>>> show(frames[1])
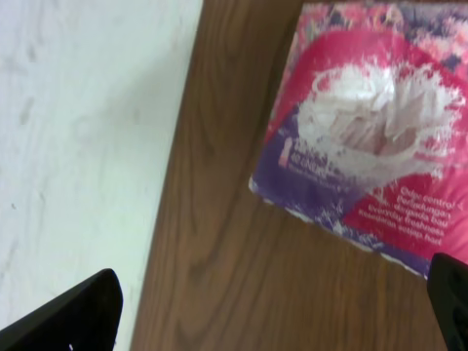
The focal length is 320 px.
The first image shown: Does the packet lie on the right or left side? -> right
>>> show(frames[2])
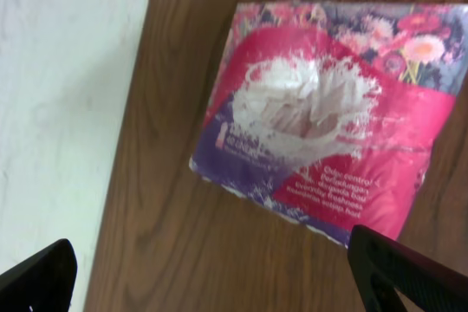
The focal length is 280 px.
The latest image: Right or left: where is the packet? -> right
